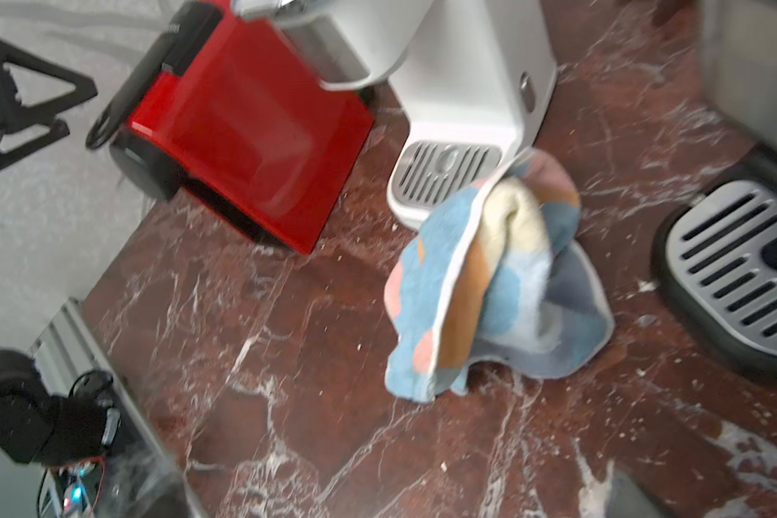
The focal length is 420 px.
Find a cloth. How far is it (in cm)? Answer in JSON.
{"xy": [492, 291], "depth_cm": 25.2}
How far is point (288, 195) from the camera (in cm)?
42.4
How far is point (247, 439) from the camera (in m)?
0.38
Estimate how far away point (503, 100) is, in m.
0.34
